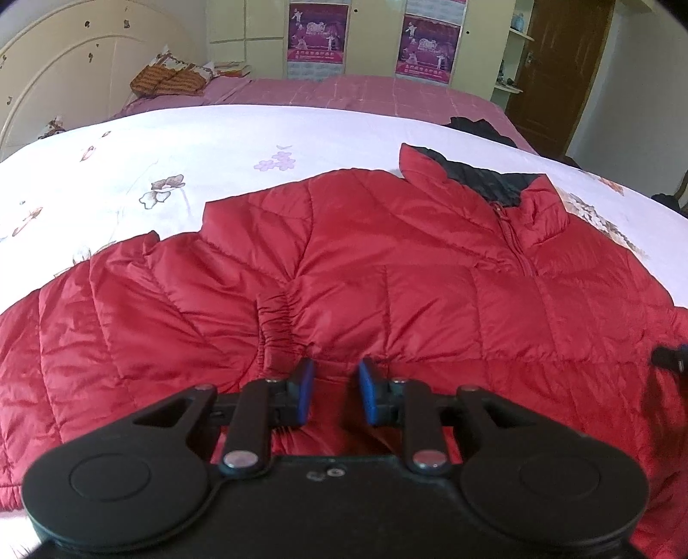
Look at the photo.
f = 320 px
Prompt: Work out how far the pink checked blanket at (365,92) is from the camera's viewpoint. Use millimeters. A rough figure will do. Leave out the unit.
Response: 1222

Prompt: Which one's further back, the dark garment at (477,125) or the white floral sheet at (214,141)?
Response: dark garment

Prompt: Not the pixel distance, the real one: how far is the red puffer jacket at (344,274) from the pink checked blanket at (365,92)? Use millimeters. A rough figure will do. Leave out the unit.
Response: 1370

Prompt: Estimate the camera's range to the red puffer jacket at (344,274). Use millimeters. A rough figure will do. Leave out the unit.
Response: 176

Prompt: What's the range from the camera to the spot at (274,151)? Use millimeters. A rough figure will do. Leave out the unit.
Response: 301

Prompt: What's the length of the vector from the dark garment at (477,125) to the orange patterned pillow at (168,79)? Use millimeters. A rough figure will do. Leave out the unit.
Response: 1362

